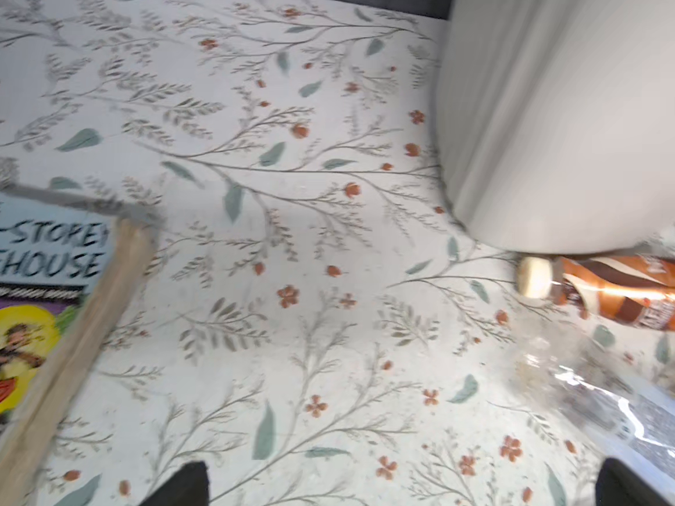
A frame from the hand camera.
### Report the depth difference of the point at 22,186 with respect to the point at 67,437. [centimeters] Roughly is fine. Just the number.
7

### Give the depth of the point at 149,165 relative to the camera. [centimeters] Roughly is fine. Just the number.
35

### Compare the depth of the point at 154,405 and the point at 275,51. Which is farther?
point at 275,51

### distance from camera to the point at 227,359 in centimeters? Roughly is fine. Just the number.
29

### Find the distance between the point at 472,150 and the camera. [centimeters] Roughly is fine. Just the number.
26

